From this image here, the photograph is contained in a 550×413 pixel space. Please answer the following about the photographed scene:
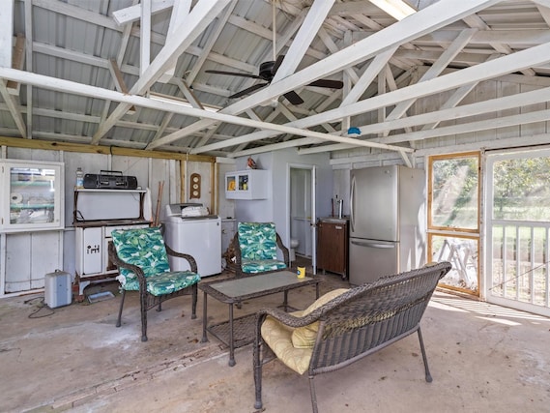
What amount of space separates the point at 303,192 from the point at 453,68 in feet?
12.8

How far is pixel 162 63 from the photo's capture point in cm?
206

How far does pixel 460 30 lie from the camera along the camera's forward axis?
2721 mm

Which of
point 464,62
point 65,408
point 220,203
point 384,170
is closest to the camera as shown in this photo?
point 65,408

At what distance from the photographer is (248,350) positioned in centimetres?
269

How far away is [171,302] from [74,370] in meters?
1.57

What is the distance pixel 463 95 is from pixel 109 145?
16.8ft

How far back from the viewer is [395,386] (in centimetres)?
218

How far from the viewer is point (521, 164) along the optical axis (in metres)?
3.63

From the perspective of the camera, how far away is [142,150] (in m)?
5.34

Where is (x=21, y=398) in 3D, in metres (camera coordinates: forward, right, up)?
(2.13, -1.73, -1.32)

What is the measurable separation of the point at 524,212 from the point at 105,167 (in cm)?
612

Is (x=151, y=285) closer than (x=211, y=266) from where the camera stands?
Yes

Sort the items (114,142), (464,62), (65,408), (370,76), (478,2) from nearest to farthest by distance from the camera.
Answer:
(478,2), (65,408), (370,76), (464,62), (114,142)

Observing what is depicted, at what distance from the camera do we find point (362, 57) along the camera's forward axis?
74.6 inches

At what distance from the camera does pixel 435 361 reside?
2509 millimetres

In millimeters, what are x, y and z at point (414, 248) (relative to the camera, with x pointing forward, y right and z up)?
(4380, 2071, -617)

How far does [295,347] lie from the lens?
184 centimetres

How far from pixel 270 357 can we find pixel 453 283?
3494 mm

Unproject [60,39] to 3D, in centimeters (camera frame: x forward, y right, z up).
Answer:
(297, -206, 161)

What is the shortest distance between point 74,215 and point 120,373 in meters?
2.84

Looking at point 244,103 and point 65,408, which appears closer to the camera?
point 65,408

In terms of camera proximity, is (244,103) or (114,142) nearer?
(244,103)
